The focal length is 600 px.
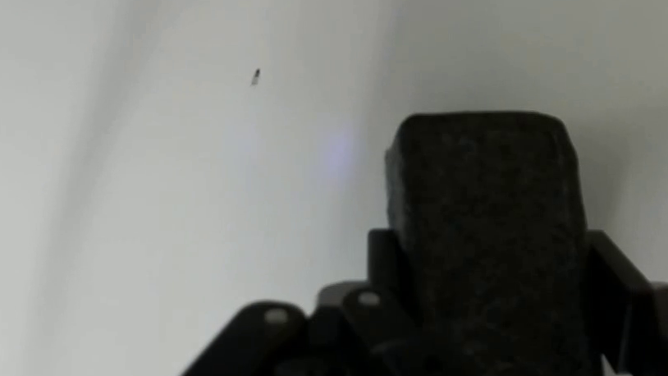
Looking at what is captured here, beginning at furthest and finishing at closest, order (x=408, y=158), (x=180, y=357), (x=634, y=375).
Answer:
(x=180, y=357), (x=408, y=158), (x=634, y=375)

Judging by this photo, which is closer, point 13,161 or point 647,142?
point 647,142

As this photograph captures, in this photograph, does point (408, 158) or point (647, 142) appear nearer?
point (408, 158)

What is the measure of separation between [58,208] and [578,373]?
193 mm

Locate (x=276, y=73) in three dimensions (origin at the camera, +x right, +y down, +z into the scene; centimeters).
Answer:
(-2.1, -4.2, 22.3)

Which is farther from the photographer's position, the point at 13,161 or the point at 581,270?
the point at 13,161

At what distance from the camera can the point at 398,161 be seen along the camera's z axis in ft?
0.52

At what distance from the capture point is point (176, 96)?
8.98 inches

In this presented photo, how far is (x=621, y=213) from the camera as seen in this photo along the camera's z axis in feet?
0.69

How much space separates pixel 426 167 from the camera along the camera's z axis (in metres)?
0.15

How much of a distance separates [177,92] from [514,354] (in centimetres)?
15.5

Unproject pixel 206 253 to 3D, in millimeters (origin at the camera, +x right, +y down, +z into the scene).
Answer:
(-48, 25, 230)

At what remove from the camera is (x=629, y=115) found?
8.23 inches

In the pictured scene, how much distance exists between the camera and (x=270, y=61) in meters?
0.22

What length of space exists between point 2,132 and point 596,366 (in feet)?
0.72

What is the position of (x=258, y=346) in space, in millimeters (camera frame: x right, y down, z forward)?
(-13, 28, 108)

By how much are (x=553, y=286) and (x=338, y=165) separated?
3.98 inches

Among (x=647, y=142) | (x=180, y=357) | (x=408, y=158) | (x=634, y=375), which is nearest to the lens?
(x=634, y=375)

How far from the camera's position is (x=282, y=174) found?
22.5 cm

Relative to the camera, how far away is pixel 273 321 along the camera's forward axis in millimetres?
115

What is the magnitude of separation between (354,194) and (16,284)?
0.14 meters

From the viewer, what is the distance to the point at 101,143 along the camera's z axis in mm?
233

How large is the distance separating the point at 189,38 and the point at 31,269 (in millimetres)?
107
